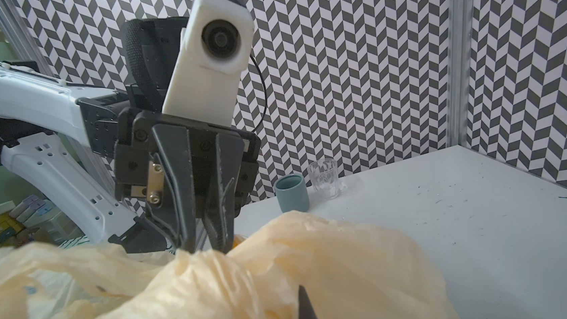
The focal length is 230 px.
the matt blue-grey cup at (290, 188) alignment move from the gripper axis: right 7 cm / down 20 cm
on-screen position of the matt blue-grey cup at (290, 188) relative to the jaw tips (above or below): above
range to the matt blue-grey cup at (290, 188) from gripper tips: 44 cm
